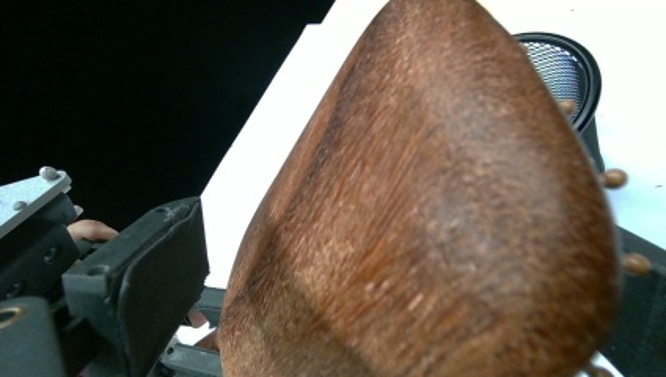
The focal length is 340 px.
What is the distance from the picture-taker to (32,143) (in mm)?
891

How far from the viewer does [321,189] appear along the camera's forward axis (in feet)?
0.20

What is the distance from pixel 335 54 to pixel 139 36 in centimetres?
69.8

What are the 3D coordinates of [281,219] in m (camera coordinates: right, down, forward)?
(-0.011, 0.007, 0.075)

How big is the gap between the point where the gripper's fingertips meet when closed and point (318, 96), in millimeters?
384

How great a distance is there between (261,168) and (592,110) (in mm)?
394

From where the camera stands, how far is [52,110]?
0.88 m

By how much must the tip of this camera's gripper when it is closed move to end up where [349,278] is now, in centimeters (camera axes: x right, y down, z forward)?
(-0.6, 0.5, -6.2)

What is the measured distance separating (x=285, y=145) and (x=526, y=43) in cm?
33.0

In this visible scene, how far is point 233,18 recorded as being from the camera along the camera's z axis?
100.6 cm

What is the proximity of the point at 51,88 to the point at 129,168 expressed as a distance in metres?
0.28

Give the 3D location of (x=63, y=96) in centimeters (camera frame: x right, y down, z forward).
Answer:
(-69.8, -24.0, 87.9)

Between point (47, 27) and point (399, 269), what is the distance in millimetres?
1101

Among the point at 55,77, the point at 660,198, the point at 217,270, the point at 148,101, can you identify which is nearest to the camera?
the point at 660,198

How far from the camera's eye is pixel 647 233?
0.653ft

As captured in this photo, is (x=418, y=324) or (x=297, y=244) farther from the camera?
(x=297, y=244)

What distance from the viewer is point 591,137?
181 mm

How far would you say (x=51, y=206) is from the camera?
14.6cm

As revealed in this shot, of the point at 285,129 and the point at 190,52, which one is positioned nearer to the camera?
the point at 285,129

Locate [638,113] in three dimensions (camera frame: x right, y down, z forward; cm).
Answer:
(20.6, -5.0, 22.7)

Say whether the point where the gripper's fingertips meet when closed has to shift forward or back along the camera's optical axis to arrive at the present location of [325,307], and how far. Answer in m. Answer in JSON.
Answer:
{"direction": "back", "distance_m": 0.057}

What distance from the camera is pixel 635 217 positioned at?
0.674ft

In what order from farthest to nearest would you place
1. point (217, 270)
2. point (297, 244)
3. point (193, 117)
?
point (193, 117) → point (217, 270) → point (297, 244)

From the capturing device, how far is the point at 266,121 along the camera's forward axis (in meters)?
0.53

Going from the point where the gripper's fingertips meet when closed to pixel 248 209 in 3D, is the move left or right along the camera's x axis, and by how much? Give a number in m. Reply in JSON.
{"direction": "left", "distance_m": 0.121}

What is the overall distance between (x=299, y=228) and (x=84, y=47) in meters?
1.07
